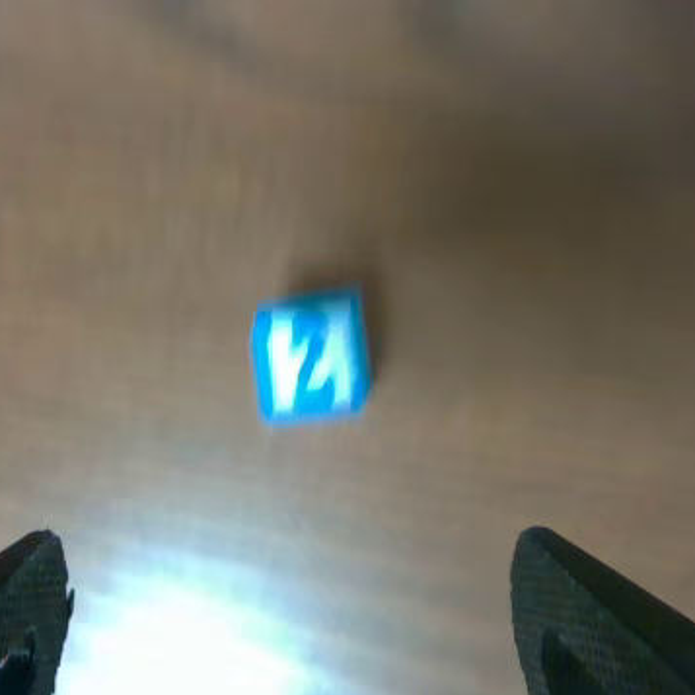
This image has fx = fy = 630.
(1) State the distance between the gripper fingertips and the block located at (x=308, y=337). (Unit: cm)
Solution: 8.6
